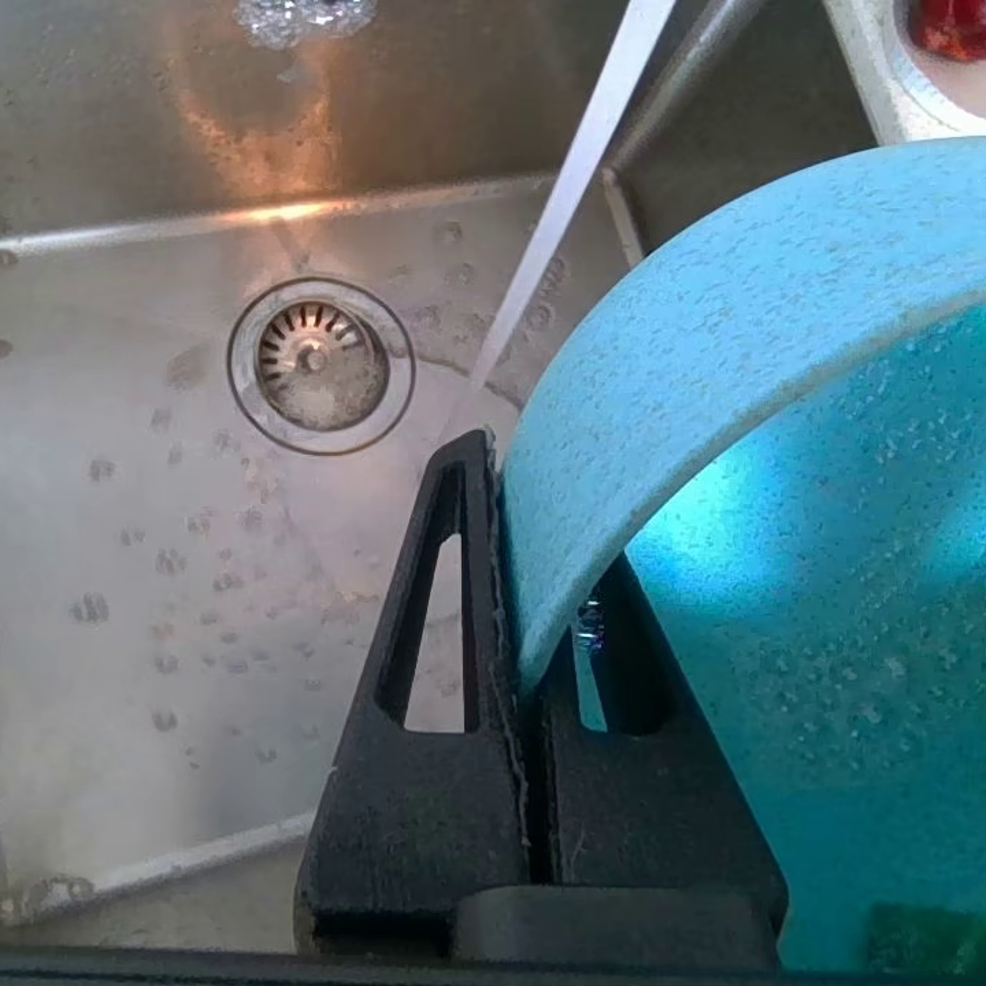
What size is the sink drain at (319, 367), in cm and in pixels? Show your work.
True size ≈ 11.2 cm
Endpoints: (229, 367), (412, 367)
Apparent size = 412 - 229 = 183 px
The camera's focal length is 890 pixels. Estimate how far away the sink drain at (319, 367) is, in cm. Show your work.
Depth = focal length * true size / apparent size = 890 * 11.2 / 183 = 54.5 cm
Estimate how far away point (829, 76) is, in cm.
43.8
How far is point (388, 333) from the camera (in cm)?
55.8
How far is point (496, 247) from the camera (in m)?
0.589
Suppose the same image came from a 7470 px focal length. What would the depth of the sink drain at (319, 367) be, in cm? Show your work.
Depth = focal length * true size / apparent size = 7470 * 11.2 / 183 = 457.2 cm
